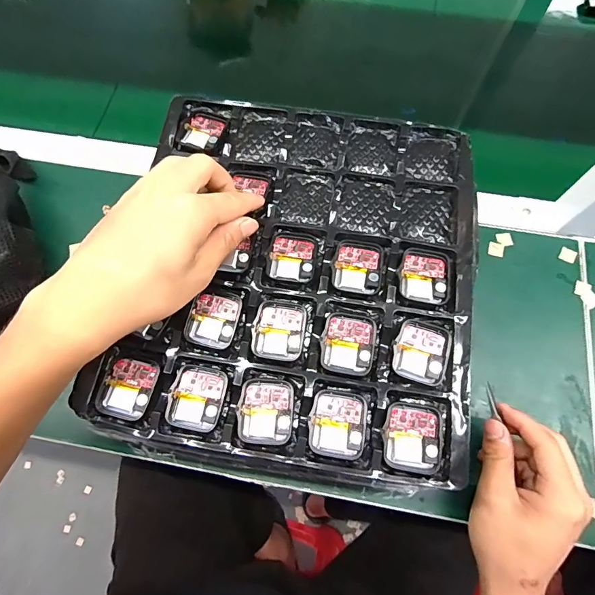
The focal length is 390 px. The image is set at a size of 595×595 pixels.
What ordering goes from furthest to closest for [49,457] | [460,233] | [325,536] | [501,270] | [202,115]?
1. [49,457]
2. [325,536]
3. [501,270]
4. [202,115]
5. [460,233]

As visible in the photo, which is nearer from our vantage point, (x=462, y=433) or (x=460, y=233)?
(x=462, y=433)

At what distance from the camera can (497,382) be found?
394 mm

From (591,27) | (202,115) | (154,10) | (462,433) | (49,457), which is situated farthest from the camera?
(154,10)

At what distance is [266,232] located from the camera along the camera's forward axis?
1.017 feet

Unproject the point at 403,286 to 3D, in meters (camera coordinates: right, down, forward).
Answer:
(0.079, -0.009, 0.294)

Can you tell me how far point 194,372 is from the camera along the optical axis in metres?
0.281

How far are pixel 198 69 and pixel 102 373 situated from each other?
4.546 ft

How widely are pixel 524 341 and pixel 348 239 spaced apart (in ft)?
0.773

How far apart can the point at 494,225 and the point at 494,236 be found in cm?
1.5

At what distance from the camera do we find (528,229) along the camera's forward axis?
0.439m

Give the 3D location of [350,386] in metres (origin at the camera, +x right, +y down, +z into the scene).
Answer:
(0.037, 0.063, 0.279)

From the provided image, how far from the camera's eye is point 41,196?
46.6 centimetres

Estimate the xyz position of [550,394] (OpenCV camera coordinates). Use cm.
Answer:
(24.3, 9.3, 38.3)

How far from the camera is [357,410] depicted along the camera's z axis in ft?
0.889

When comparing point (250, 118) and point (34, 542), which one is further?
point (34, 542)

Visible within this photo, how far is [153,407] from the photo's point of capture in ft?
0.893

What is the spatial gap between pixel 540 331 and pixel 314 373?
0.271 m

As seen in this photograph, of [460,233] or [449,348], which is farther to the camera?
[460,233]

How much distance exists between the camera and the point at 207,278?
0.882ft

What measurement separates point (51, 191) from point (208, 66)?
3.510 ft

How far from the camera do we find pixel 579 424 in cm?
37.4

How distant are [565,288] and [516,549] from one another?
0.259 m
